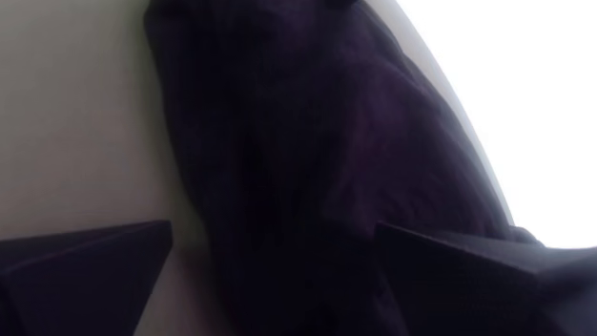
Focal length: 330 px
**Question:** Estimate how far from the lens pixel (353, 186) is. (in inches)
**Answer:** Maybe 4.7 in.

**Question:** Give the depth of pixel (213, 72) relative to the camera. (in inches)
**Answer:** 5.3 in.

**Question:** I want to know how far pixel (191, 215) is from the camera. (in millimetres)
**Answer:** Approximately 125 mm.

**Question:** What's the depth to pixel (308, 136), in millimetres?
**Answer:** Pixel (308, 136) sits about 121 mm away.

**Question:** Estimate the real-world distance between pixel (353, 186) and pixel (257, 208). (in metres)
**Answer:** Somewhere around 0.037 m.

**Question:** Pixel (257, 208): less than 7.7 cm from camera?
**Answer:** No.

